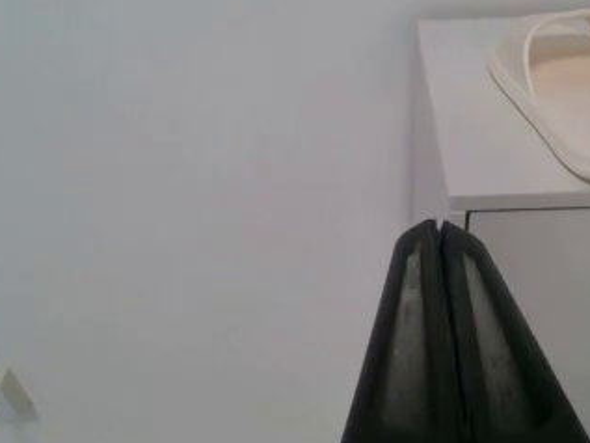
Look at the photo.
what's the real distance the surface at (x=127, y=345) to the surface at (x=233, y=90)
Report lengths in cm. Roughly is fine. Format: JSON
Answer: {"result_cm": 41}
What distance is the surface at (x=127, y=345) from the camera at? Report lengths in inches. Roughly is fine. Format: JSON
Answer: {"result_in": 34}
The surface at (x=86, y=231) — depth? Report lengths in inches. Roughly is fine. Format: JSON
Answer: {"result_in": 30}
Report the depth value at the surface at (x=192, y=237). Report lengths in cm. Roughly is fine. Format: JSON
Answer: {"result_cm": 75}
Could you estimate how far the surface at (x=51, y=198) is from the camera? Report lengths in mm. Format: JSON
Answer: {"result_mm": 736}
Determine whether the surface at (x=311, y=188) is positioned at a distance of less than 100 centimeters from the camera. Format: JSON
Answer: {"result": true}
